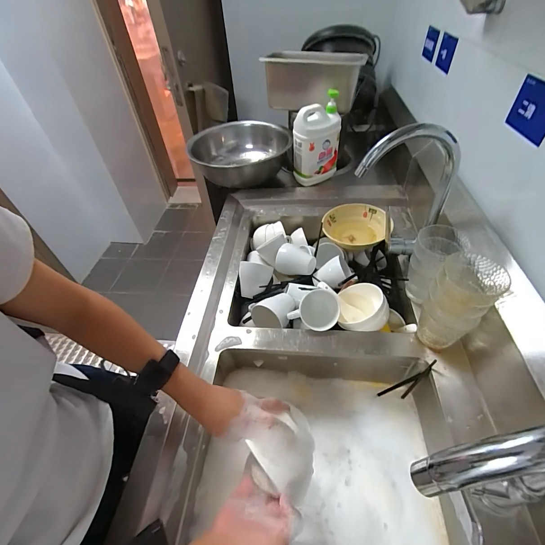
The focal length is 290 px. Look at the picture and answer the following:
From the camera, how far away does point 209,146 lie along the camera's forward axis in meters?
1.049

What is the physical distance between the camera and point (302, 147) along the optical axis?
0.885 metres

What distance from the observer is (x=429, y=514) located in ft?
1.609

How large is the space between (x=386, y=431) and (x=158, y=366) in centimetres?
46.4

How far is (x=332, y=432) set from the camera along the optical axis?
0.583 m

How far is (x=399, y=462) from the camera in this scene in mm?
538

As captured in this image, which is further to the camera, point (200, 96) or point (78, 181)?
point (78, 181)

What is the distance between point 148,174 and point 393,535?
239.2 cm

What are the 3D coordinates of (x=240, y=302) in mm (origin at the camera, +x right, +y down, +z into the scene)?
(-78, 74, 705)

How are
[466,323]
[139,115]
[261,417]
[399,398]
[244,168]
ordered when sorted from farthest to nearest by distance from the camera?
[139,115]
[244,168]
[399,398]
[466,323]
[261,417]

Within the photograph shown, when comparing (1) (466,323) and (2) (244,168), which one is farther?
(2) (244,168)

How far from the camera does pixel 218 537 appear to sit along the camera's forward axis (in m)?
0.332

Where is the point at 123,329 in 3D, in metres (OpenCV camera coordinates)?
(-0.195, 0.075, 0.381)

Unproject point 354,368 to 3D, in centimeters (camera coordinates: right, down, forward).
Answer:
(17.3, 20.3, 61.6)

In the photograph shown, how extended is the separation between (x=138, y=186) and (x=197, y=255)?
791mm

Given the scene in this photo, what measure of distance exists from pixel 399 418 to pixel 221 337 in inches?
15.79

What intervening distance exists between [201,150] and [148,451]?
933 mm

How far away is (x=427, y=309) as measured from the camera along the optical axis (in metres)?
0.504

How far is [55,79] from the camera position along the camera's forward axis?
4.855 ft

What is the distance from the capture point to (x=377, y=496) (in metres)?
0.511

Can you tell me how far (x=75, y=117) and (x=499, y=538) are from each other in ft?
7.193

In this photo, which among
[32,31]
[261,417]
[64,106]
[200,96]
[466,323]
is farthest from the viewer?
[64,106]
